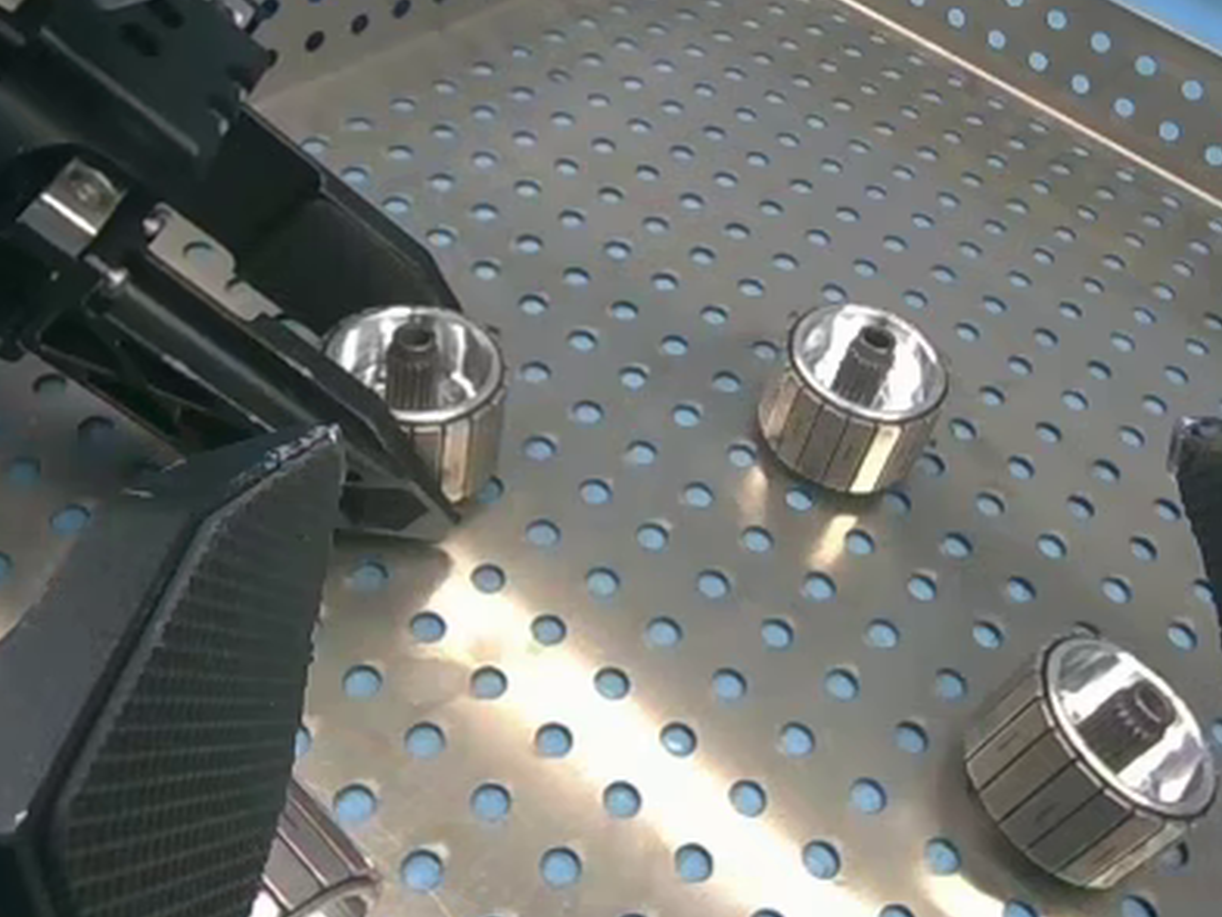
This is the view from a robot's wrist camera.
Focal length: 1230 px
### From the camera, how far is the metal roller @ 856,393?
252 millimeters

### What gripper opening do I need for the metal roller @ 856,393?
34 millimeters

